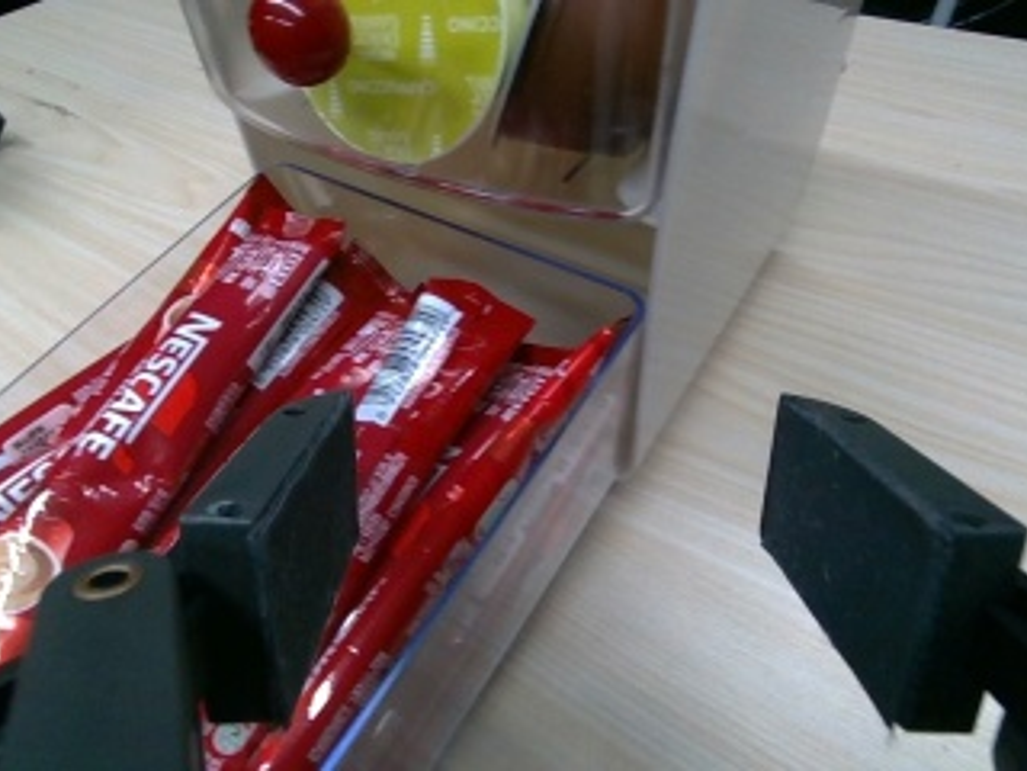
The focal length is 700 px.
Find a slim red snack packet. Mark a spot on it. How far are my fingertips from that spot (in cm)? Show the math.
Where the fingertips would meet: at (548, 426), depth ≈ 11.2 cm
Slim red snack packet: at (117, 473), depth ≈ 13.9 cm
Forward = object depth - fingertip depth = 13.9 - 11.2 = 2.7 cm
Right of the fingertips ≈ -8.4 cm
Down from the fingertips ≈ 1.1 cm
Straight-line distance = sqrt(forward^2 + right^2 + down^2) = sqrt(2.7^2 + (-8.4)^2 + 1.1^2) = 8.9 cm
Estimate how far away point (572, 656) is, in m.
0.182
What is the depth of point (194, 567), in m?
0.066
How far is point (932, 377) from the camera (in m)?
0.237
